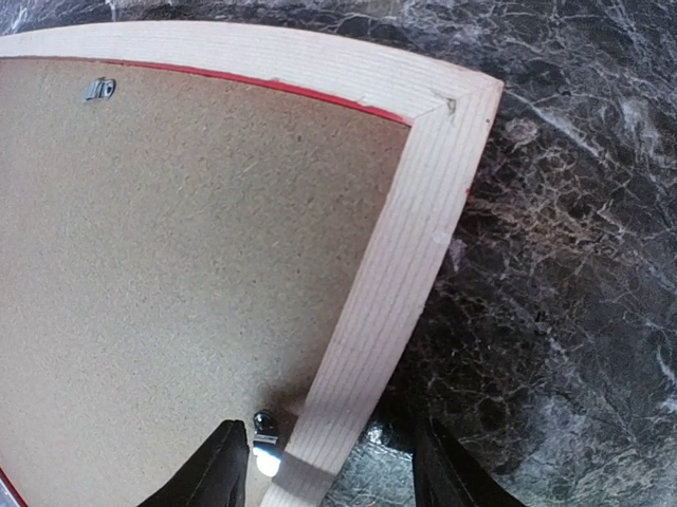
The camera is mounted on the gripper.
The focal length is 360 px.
Fingertips to the small metal clip at column 102, row 87: how far? (Unit: centimeters)
About 15.6 centimetres.
